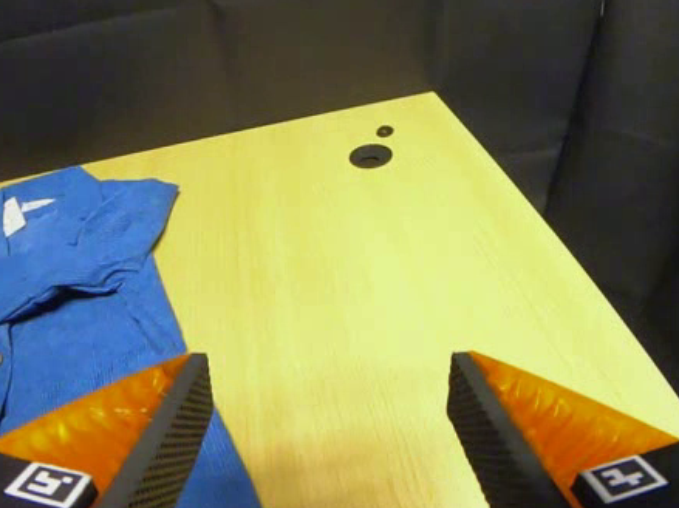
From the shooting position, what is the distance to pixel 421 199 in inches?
21.99

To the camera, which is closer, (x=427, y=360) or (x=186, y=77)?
(x=427, y=360)

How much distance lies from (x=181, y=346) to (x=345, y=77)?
1.573 feet

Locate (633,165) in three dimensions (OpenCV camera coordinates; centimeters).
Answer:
(50.8, -14.3, 73.1)

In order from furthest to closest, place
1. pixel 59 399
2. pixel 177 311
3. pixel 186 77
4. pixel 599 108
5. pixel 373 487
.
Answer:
1. pixel 599 108
2. pixel 186 77
3. pixel 177 311
4. pixel 59 399
5. pixel 373 487

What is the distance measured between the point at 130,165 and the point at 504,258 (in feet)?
1.750

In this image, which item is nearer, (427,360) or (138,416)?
(138,416)

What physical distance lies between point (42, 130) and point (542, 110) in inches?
31.97

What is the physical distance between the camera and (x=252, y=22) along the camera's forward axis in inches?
22.08

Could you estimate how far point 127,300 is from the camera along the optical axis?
47.8cm

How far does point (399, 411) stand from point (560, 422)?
27.9cm

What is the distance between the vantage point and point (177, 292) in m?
0.492

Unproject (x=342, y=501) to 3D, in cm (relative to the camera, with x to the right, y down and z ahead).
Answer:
(0.6, 20.8, 32.1)

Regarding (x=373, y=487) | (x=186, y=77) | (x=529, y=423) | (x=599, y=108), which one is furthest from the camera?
(x=599, y=108)

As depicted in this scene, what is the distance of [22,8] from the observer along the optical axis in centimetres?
45.1

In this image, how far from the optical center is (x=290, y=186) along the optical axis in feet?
1.978

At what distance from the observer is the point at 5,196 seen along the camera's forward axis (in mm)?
642

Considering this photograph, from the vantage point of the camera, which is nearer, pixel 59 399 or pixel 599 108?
pixel 59 399

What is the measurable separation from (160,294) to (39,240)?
0.221 metres

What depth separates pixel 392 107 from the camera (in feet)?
2.342

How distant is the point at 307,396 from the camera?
0.392 m

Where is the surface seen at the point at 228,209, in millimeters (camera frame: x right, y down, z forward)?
(-133, -59, 582)

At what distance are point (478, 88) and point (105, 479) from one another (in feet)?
2.542
